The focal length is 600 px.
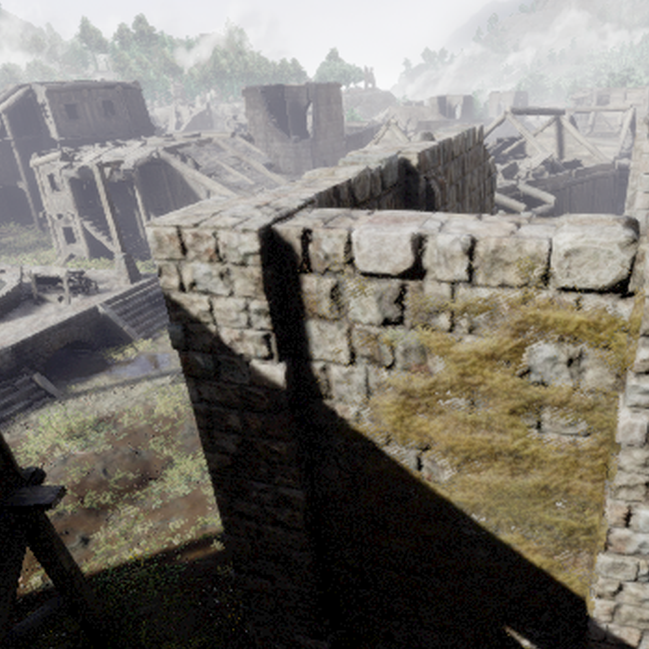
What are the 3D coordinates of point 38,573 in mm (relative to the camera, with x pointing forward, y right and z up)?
(13413, -6260, -5550)

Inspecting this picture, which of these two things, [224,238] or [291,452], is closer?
[224,238]

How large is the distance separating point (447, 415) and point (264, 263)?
2.34m

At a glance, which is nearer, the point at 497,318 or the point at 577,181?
the point at 497,318

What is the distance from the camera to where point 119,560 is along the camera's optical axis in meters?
13.6

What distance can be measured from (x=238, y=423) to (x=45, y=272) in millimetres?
26036

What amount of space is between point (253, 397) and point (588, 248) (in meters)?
3.76

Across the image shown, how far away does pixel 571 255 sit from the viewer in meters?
4.85

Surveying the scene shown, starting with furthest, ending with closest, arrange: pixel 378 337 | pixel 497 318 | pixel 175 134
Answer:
pixel 175 134, pixel 378 337, pixel 497 318

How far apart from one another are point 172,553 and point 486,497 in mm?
9682

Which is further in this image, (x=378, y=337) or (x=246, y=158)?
(x=246, y=158)

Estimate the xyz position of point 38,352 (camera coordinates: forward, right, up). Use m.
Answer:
(22.40, -9.81, -1.15)

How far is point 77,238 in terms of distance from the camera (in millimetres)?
37308

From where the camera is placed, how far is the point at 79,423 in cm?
1918

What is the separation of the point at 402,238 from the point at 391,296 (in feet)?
1.93

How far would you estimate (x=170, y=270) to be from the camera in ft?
21.3

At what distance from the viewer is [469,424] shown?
585 cm

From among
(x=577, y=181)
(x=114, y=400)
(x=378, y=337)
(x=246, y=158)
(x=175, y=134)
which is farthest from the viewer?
(x=175, y=134)

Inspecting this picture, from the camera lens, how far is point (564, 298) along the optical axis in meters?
5.03

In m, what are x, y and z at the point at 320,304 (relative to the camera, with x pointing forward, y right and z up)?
(6.16, -0.01, 0.18)

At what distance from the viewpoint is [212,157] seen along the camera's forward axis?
37.0m

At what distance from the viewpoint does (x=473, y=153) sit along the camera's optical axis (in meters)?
14.5

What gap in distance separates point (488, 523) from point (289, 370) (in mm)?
2757
